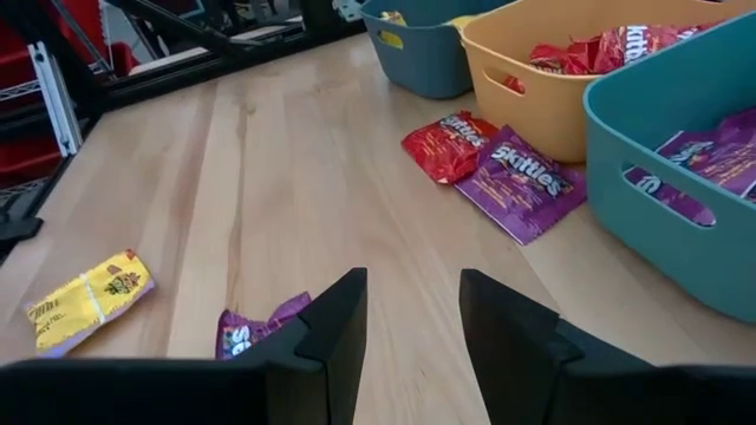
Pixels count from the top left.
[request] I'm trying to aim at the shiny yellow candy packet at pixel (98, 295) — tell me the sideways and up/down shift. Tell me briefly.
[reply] The move is 21.0cm to the left and 9.2cm down.
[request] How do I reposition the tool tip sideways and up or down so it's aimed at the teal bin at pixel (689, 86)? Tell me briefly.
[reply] Go 18.9cm to the right and 4.7cm up.
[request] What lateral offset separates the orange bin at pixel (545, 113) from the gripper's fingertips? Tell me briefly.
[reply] About 10.0cm to the right, I think.
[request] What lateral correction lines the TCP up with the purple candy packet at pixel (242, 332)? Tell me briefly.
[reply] Close to 9.1cm to the left.
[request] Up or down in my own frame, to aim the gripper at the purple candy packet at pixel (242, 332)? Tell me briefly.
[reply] Move the gripper down.
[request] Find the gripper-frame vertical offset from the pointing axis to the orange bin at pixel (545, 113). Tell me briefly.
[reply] You'd move 2.8cm up.
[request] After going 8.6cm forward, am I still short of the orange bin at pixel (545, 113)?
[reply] Yes
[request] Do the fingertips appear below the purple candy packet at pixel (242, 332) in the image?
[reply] No.
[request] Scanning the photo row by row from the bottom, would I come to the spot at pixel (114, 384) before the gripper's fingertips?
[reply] Yes.
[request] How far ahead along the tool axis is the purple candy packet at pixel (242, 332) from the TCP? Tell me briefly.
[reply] 8.9cm.
